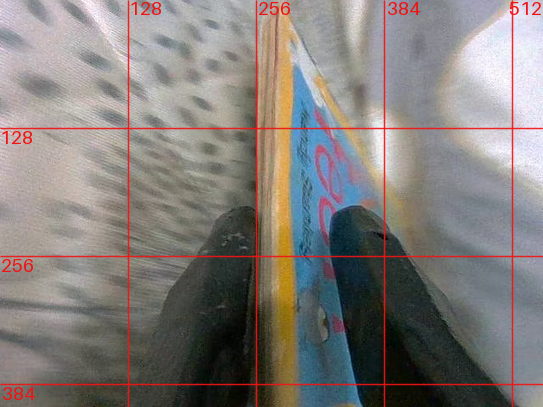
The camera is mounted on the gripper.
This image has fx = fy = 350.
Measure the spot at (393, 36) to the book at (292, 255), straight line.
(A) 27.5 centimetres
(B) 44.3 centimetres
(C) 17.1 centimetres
A
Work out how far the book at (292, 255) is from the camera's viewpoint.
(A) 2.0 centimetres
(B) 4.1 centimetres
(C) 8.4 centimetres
C
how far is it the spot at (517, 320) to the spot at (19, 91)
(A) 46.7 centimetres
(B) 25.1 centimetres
B
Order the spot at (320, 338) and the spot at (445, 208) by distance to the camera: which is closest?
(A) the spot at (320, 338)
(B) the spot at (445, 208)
A
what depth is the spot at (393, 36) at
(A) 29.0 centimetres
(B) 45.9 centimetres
A
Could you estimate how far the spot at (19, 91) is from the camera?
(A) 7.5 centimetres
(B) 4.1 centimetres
A
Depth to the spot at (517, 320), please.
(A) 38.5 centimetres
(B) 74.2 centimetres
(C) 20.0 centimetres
C
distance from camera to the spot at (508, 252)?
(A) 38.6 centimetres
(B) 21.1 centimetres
B
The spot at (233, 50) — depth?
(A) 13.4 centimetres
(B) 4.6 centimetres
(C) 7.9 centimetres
A
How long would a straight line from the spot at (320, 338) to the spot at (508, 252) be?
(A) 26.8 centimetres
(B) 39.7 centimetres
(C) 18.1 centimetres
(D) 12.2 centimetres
C
